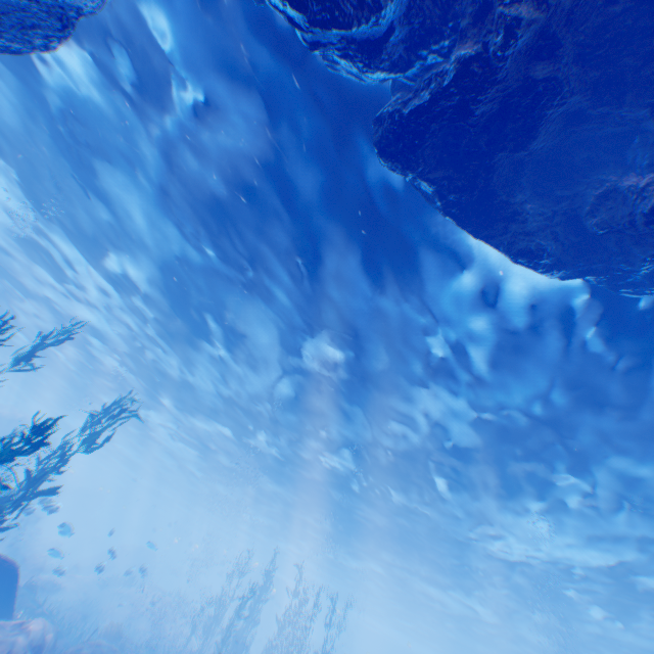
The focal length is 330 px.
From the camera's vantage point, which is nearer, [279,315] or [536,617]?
[279,315]

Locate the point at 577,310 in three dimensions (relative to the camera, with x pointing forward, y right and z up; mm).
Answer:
(8492, 6515, 438)

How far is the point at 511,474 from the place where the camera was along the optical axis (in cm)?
1412

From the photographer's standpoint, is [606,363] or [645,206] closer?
[645,206]

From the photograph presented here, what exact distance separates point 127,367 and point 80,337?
3.83 meters

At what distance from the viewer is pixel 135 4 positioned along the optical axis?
785 cm

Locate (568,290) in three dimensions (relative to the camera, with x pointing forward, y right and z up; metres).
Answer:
(8.27, 6.11, 0.92)

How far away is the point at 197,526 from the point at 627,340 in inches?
2899

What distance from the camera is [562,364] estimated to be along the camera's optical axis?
9.69m

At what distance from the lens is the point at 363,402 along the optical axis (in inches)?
585

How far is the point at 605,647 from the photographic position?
2272cm

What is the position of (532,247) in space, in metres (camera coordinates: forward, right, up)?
(6.56, 4.13, 1.59)

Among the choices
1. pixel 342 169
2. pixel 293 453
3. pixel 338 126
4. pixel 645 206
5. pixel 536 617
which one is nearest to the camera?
pixel 645 206

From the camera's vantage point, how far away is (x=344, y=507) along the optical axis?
971 inches

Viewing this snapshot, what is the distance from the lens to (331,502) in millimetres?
25047

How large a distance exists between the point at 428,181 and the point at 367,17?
2.84 meters

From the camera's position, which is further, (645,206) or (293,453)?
(293,453)

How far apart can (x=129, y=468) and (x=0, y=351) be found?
2522 centimetres

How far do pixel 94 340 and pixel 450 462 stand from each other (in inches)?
924

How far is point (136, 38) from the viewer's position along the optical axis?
8344 millimetres

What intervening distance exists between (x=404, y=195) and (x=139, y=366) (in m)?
21.2

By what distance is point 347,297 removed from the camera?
11219mm

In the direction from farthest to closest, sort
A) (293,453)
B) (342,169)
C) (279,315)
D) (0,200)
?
(293,453) → (0,200) → (279,315) → (342,169)
